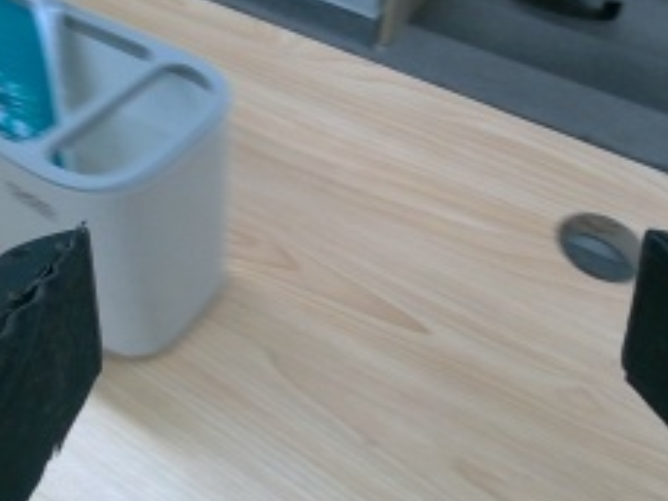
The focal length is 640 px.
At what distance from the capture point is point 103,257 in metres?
0.218

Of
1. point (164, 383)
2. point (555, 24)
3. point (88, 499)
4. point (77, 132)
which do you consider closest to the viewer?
point (77, 132)

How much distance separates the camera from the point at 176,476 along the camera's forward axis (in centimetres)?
25.0

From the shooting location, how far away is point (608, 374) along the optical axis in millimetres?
303

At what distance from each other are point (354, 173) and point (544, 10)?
1.606 metres

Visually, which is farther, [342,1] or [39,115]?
[342,1]

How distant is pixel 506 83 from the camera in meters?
1.500

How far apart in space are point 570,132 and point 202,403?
1312 millimetres

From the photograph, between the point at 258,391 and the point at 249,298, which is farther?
the point at 249,298

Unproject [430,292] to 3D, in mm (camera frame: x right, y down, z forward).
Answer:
(48, 21, 322)

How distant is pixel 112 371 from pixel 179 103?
0.395 ft

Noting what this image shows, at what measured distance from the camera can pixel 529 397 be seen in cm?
29.0

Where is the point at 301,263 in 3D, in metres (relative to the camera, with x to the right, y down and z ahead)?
(-0.017, 0.006, 0.324)

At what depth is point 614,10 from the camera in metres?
1.761

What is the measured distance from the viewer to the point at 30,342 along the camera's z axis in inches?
2.80

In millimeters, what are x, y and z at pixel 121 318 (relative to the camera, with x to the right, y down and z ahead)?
(-85, 27, 250)

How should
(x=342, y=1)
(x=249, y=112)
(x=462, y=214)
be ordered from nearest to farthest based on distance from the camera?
(x=462, y=214), (x=249, y=112), (x=342, y=1)

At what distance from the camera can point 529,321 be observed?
317 mm

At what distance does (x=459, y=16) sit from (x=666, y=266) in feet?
5.691

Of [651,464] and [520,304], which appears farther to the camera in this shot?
[520,304]

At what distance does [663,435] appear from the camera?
0.938ft

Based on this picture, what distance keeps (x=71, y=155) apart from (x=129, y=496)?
0.131m

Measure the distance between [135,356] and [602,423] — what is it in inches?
8.15
